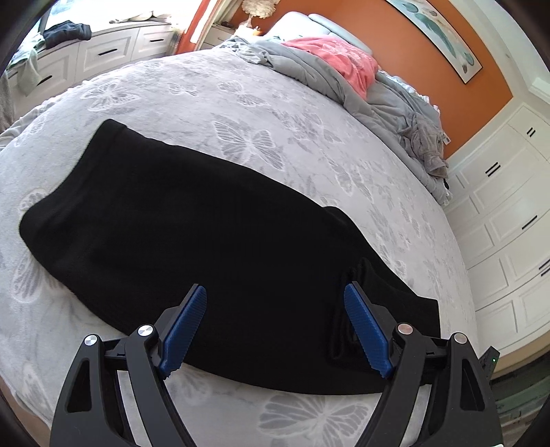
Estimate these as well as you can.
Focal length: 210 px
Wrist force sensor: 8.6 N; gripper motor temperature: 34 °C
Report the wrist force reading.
8.6 N
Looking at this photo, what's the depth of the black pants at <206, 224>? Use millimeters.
Maybe 178 millimeters.
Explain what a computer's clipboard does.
It temporarily stores copied or cut data so that it can be pasted elsewhere.
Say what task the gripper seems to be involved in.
It seems to be handling or folding a dark piece of clothing laid out on a bed.
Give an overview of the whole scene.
A black garment is spread out on a bed with a pale, butterfly-patterned cover, and two dark gripper jaws with blue tips reach in from the bottom of the view. Grey and pink fabrics are bunched up toward the far end of the bed. White cabinets and an orange wall with a framed picture are visible around it.
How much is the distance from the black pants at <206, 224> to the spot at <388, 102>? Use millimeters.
1481 millimeters or so.
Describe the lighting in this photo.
The room is brightly and fairly evenly lit.
